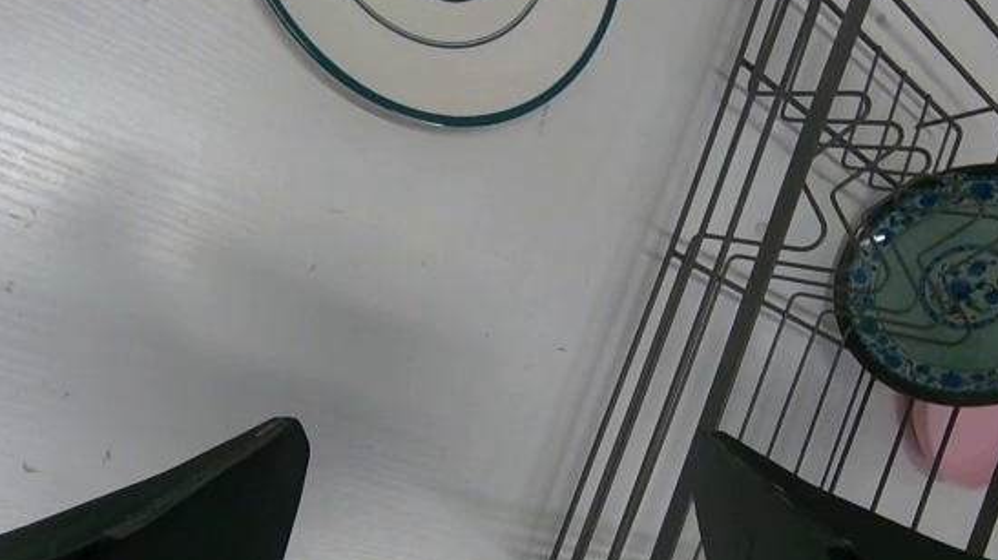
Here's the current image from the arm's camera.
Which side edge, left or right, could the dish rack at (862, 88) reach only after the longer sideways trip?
Left

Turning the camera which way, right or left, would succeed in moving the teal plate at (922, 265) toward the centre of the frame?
Right

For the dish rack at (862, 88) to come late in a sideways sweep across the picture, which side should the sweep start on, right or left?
Left

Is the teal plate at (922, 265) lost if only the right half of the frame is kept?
No

